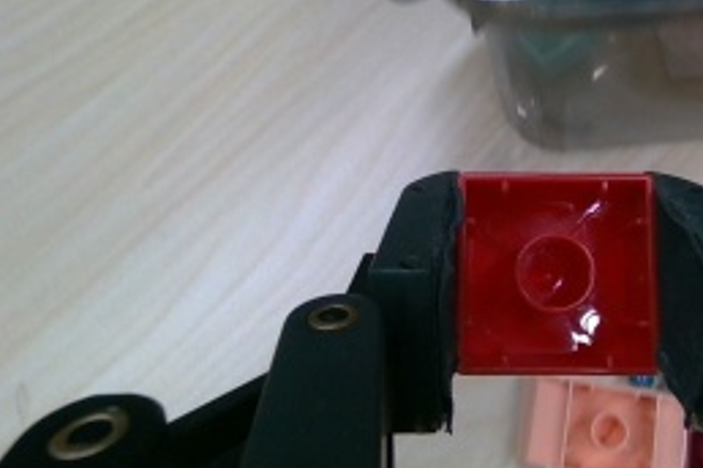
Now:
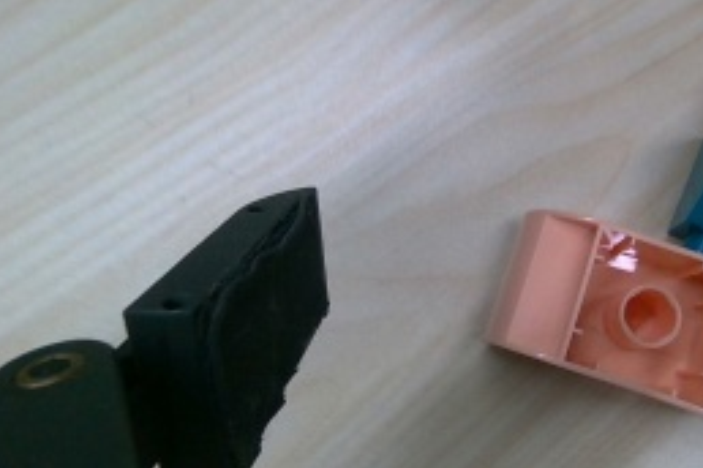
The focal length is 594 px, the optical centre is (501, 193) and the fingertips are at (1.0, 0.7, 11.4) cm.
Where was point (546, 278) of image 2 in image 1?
[544, 418]
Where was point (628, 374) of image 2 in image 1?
out of view
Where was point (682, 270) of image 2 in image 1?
[624, 400]
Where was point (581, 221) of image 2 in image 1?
[559, 379]
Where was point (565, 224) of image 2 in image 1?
[551, 382]
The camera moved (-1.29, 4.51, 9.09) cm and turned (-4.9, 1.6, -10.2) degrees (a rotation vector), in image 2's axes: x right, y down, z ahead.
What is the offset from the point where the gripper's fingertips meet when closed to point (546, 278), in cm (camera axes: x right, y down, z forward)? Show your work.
Match in image 1: (544, 418)
Lens distortion: small
With the camera's turn undone = (544, 418) rotated by (4.9, -1.6, 10.2) degrees = (492, 364)
Shift in y = 364 - 278 = 86 px
Pixels from centre = 364 - 193 = 171 px
Depth = (focal length * move down - pixels from centre * move ahead) / shift = (594 * 4.51 - 171 * 9.09) / 86 = (2678.94 - 1554.39) / 86 = 1124.55 / 86 = 13.1 cm
Right of the camera = (x - centre x) * depth / focal length = (546 - 501) * 13.1 / 594 = 1.0 cm
Down from the camera = (y - centre y) * depth / focal length = (278 - 193) * 13.1 / 594 = 1.9 cm
Offset = (right, down, depth) - fingertips = (1.0, 1.9, 13.1) - (1.0, 0.7, 11.4) = (0.0, 1.2, 1.7) cm
Is that point where the fingertips would close? maybe
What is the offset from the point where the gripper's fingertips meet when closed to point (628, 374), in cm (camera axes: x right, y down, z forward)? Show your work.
Match in image 1: out of view, so can't triangulate
Depth by eye ≈ 12.3 cm
Right of the camera = (x - centre x) * depth / focal length = (628 - 501) * 12.3 / 594 = 2.6 cm
Down from the camera = (y - centre y) * depth / focal length = (374 - 193) * 12.3 / 594 = 3.7 cm
Offset = (right, down, depth) - fingertips = (2.6, 3.7, 12.3) - (1.0, 0.7, 11.4) = (1.6, 3.0, 0.9) cm
Is that point where the fingertips would close? no
